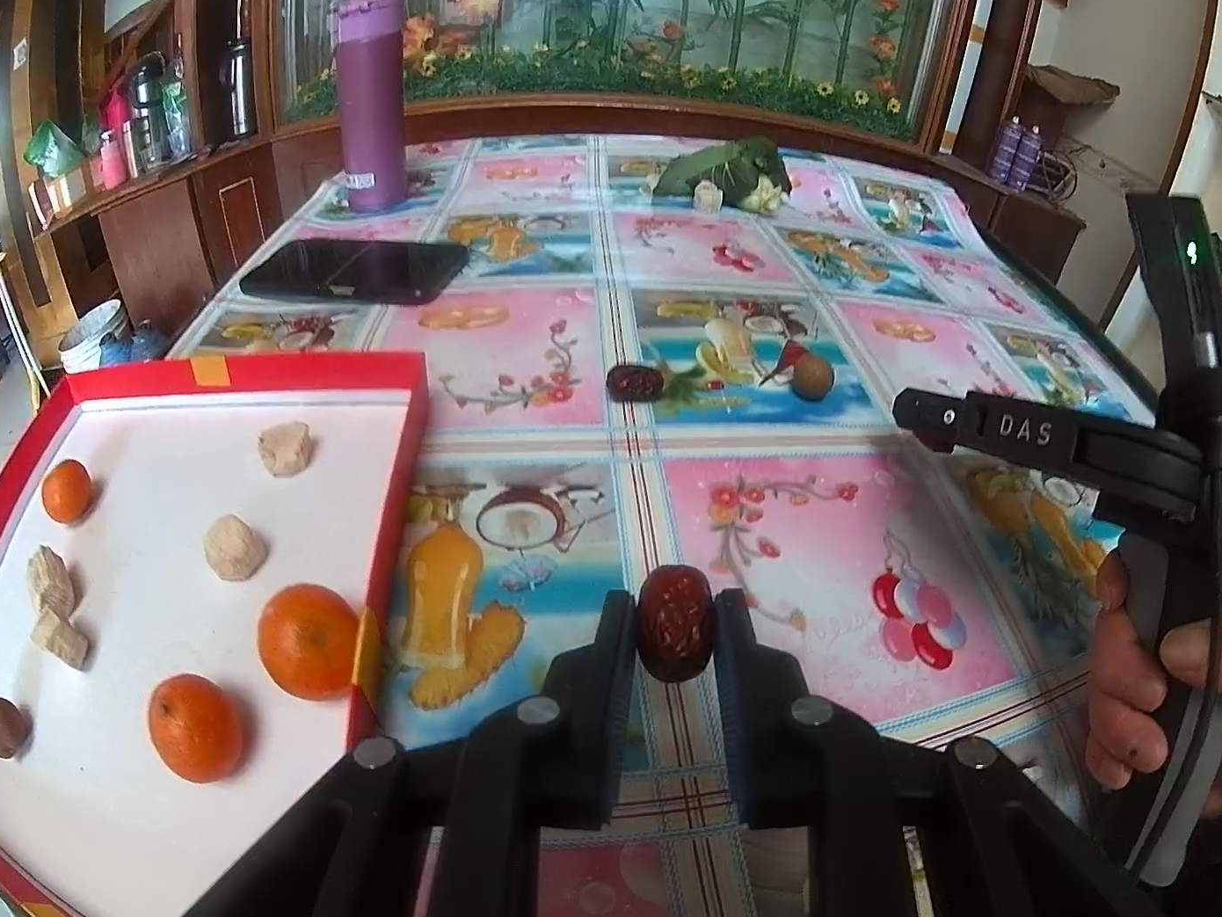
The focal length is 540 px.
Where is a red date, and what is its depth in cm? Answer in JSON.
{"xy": [677, 600], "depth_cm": 11.3}
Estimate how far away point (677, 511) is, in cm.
21.0
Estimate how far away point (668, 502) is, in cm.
21.2
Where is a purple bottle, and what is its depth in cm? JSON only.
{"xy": [360, 101], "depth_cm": 33.2}
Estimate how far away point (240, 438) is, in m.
0.191
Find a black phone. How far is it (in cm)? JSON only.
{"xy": [310, 267], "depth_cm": 29.8}
